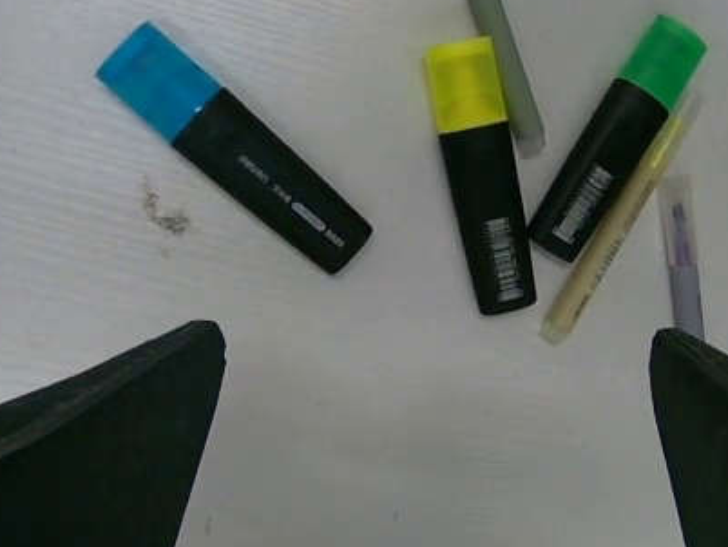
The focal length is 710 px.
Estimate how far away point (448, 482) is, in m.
0.29
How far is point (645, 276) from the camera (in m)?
0.30
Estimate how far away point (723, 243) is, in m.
0.31
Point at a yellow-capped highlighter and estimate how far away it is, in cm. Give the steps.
Pixel: (462, 69)
Endpoints: (456, 44), (509, 311)
Apparent size = √((509 − 456)² + (311 − 44)²) = 272 px
Physical size ≈ 10.2 cm
Distance from the camera = focal length × physical size / apparent size = 710 × 10.2 / 272 = 26.6 cm
